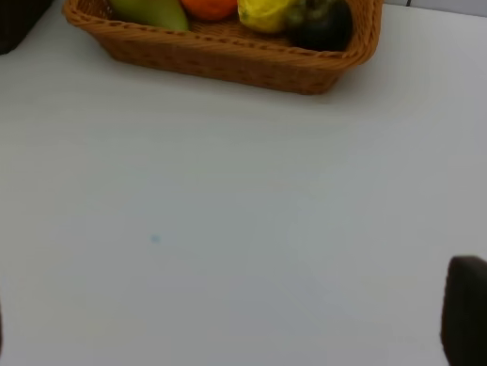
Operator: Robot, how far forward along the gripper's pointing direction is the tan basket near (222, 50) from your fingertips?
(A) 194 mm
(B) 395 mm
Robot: (B) 395 mm
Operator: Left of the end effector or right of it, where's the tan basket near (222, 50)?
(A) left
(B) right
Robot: (B) right
